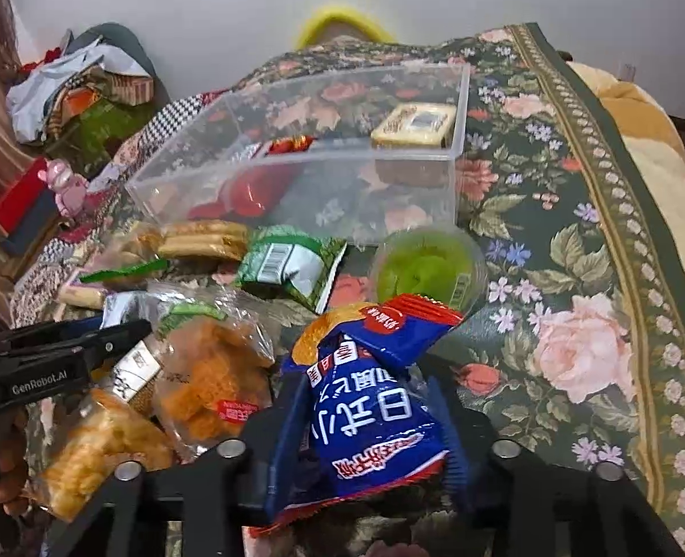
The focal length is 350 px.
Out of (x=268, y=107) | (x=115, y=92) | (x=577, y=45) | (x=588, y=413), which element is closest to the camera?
(x=588, y=413)

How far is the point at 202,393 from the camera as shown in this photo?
13.6 centimetres

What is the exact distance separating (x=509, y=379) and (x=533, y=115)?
27.2cm

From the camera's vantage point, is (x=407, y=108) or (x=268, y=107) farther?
(x=268, y=107)

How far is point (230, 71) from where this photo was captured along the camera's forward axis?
1.346 m

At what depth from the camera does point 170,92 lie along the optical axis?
1.429 meters

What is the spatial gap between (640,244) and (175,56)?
178.3cm

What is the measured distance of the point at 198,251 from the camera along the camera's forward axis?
0.749 ft

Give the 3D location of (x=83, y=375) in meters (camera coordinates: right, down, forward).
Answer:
(-0.133, 0.046, 0.139)

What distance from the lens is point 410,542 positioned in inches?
3.88

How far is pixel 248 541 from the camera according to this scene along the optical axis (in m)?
0.108

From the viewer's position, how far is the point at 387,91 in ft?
0.930

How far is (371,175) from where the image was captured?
0.595 ft

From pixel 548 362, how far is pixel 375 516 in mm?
103

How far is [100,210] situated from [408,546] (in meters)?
0.982

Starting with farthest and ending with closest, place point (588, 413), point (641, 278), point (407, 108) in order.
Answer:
point (407, 108) → point (641, 278) → point (588, 413)

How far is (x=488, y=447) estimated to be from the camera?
72 millimetres

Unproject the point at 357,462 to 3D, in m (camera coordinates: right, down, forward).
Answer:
(0.004, 0.051, 0.088)

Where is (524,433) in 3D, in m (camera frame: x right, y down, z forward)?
(0.076, 0.065, 0.124)

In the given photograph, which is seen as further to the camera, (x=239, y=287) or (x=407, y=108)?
(x=407, y=108)

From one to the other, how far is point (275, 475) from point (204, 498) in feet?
0.056

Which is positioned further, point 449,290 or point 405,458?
point 449,290

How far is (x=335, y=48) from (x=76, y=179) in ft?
2.768
